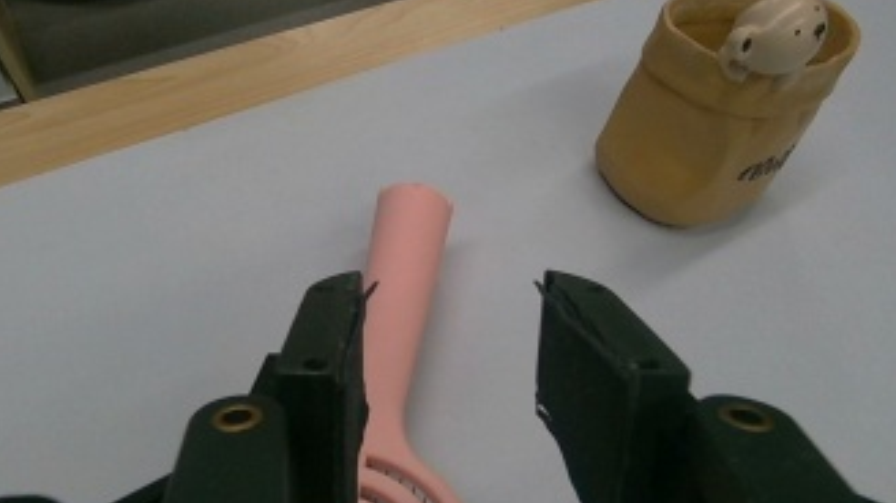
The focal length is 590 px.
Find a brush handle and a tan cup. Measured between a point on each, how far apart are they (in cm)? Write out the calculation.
Brush handle: pixel (413, 211), depth ≈ 22.0 cm
Tan cup: pixel (703, 132), depth ≈ 23.1 cm
Gap in the image plane ≈ 11.9 cm
Depth gap = 23.1 - 22.0 = 1.1 cm
Straight-line distance = √(gap in the image plane² + depth gap²) = √(11.9² + 1.1²) = 12.0 cm
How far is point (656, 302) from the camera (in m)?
0.24
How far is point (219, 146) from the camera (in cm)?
29.7
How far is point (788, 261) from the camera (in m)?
0.26
